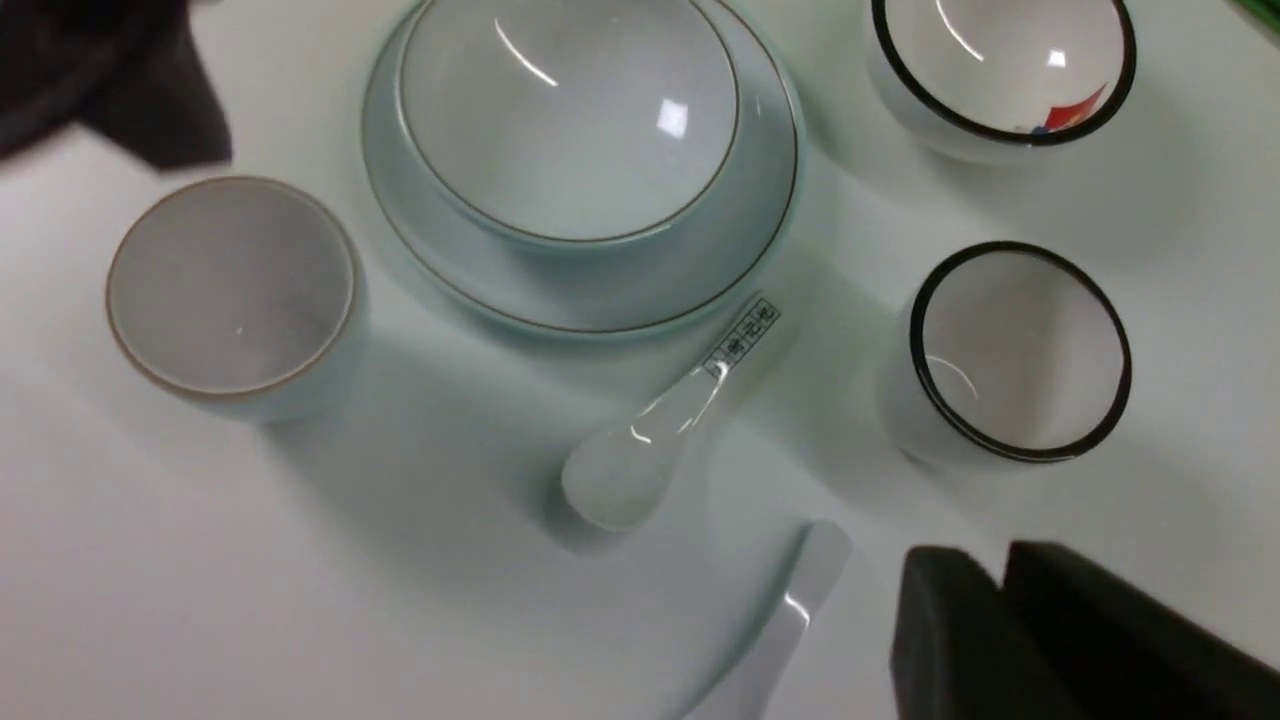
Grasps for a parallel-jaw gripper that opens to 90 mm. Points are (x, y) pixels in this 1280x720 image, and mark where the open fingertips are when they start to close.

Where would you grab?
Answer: [[904, 281], [1048, 480]]

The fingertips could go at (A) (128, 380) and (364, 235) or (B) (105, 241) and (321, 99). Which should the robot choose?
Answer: A

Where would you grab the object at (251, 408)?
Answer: [[133, 391], [373, 244]]

